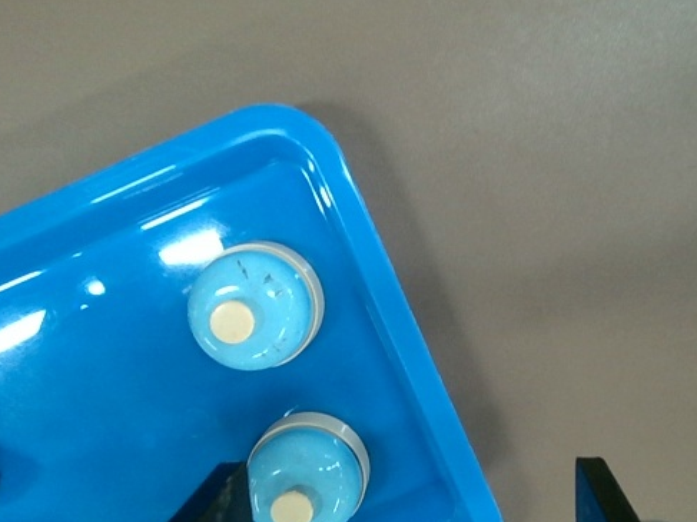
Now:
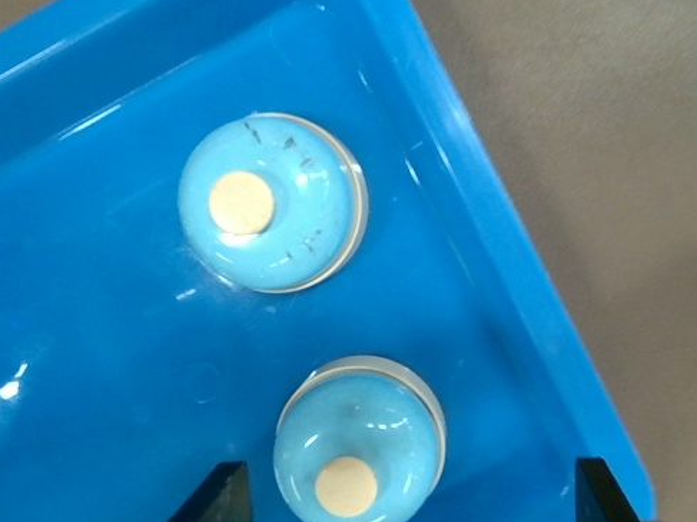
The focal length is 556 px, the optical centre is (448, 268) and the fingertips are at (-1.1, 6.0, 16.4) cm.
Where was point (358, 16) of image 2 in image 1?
[320, 187]
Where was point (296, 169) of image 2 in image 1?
[272, 297]
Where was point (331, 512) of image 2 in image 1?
out of view
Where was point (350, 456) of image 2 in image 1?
[296, 489]
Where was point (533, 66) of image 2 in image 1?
[450, 222]
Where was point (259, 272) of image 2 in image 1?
[242, 362]
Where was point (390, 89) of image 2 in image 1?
[341, 234]
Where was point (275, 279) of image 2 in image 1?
[253, 366]
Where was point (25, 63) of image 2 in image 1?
[80, 207]
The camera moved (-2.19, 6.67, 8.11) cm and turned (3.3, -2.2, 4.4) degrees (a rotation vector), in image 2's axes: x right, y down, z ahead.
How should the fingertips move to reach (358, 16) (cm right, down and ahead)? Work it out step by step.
Match in image 1: (320, 187)
Lens distortion: small
Corrected for the turn = (320, 187) rotated by (-3.3, 2.2, -4.4) degrees = (338, 229)
Disparity in y = 229 - 16 = 213 px
Pixels from centre = 229 - 268 = -39 px
Depth = (focal length * move down - pixels from centre * move ahead) / disparity = (556 * 6.67 - (-39) * 8.11) / 213 = (3708.52 - (-316.29)) / 213 = 4024.81 / 213 = 18.9 cm
Right of the camera = (x - centre x) * depth / focal length = (358 - 448) * 18.9 / 556 = -3.1 cm
Down from the camera = (y - centre y) * depth / focal length = (16 - 268) * 18.9 / 556 = -8.6 cm
Offset = (right, down, depth) - fingertips = (-3.1, -8.6, 18.9) - (-1.1, 6.0, 16.4) = (-2.0, -14.6, 2.5) cm
Would the fingertips close on that exact spot? no
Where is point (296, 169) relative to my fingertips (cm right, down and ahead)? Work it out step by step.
Match in image 1: (272, 297)
Lens distortion: small
Corrected for the turn = (272, 297) rotated by (-3.3, 2.2, -4.4) degrees = (298, 341)
Disparity in y = 341 - 169 = 172 px
Pixels from centre = 341 - 268 = 73 px
Depth = (focal length * move down - pixels from centre * move ahead) / disparity = (556 * 6.67 - 73 * 8.11) / 172 = (3708.52 - 592.03) / 172 = 3116.49 / 172 = 18.1 cm
Right of the camera = (x - centre x) * depth / focal length = (296 - 448) * 18.1 / 556 = -4.9 cm
Down from the camera = (y - centre y) * depth / focal length = (169 - 268) * 18.1 / 556 = -3.2 cm
Offset = (right, down, depth) - fingertips = (-4.9, -3.2, 18.1) - (-1.1, 6.0, 16.4) = (-3.8, -9.2, 1.7) cm
Would the fingertips close on that exact spot? no
